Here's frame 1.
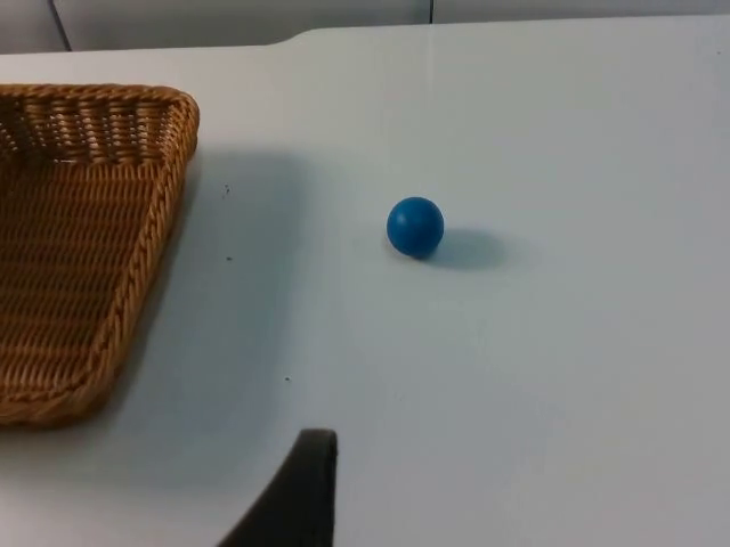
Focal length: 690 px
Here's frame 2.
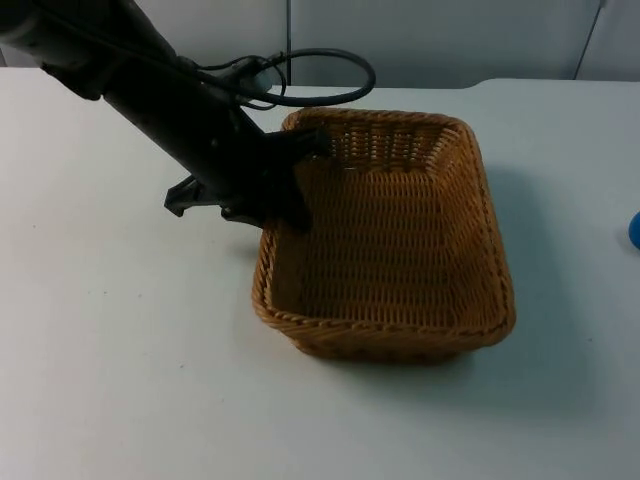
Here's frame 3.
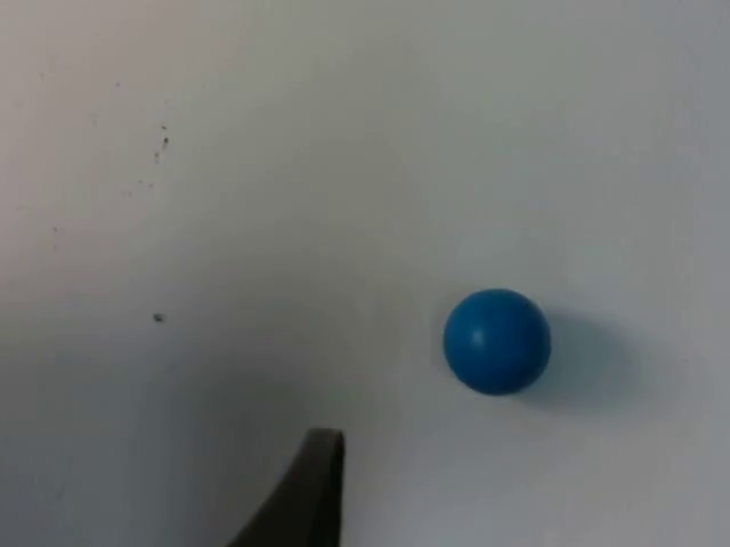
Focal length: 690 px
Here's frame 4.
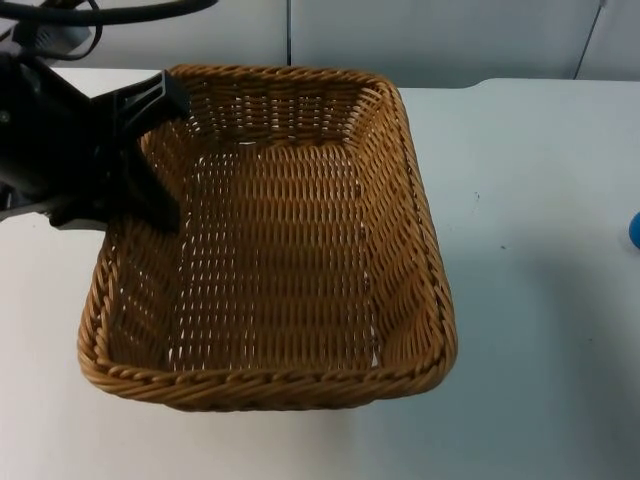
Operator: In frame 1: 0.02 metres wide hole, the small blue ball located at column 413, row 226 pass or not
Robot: No
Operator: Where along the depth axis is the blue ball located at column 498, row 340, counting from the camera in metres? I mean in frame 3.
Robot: 0.262 metres
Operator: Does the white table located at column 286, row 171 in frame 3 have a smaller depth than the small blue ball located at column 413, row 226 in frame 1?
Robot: Yes
